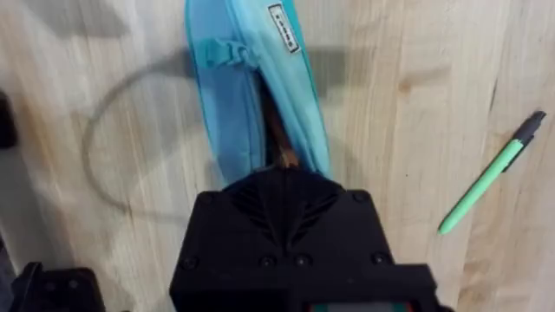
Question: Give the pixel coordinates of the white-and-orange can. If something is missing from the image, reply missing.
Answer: missing

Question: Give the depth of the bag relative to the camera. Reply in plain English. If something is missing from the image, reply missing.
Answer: The depth is 8.0 inches.

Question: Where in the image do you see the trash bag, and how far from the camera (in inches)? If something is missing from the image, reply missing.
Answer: missing

